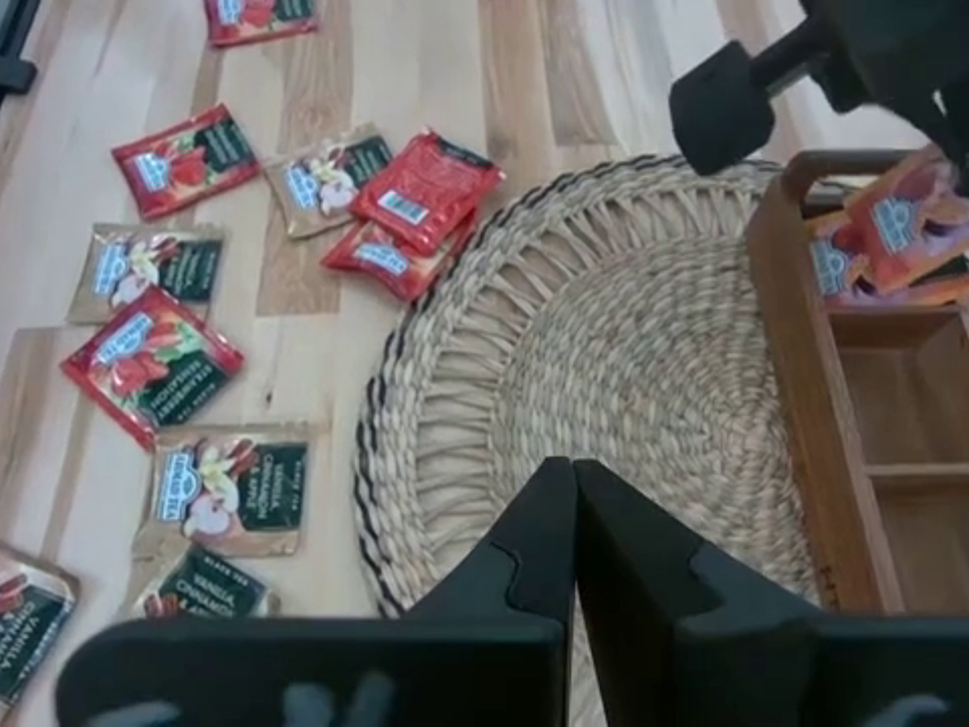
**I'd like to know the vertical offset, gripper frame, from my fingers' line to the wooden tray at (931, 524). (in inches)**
down: 4.6

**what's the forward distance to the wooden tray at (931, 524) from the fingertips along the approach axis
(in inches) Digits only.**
6.3

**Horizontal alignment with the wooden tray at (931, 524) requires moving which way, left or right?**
right

